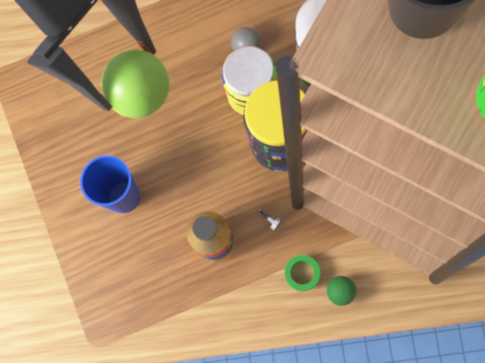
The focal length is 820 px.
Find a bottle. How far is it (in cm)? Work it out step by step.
Location: (211, 236)
Edges: (196, 251), (225, 221)
Apparent size = sqrt((225 - 196)**2 + (251 - 221)**2) = 42 px
Physical size ~ 5.3 cm
Depth = focal length * physical size / apparent size = 820 * 5.3 / 42 = 103.5 cm
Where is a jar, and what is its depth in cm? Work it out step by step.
Location: (246, 74)
Edges: (227, 94), (266, 53)
Apparent size = sqrt((266 - 227)**2 + (94 - 53)**2) = 57 px
Physical size ~ 7.5 cm
Depth = focal length * physical size / apparent size = 820 * 7.5 / 57 = 107.9 cm
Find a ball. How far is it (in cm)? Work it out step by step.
Location: (341, 290)
Edges: (331, 280), (352, 301)
Apparent size = sqrt((352 - 331)**2 + (301 - 280)**2) = 30 px
Physical size ~ 3.8 cm
Depth = focal length * physical size / apparent size = 820 * 3.8 / 30 = 103.9 cm
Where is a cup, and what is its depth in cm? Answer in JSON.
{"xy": [110, 184], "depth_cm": 114.2}
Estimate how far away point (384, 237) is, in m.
1.103
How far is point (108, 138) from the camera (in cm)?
117.7
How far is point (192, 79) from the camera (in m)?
1.186
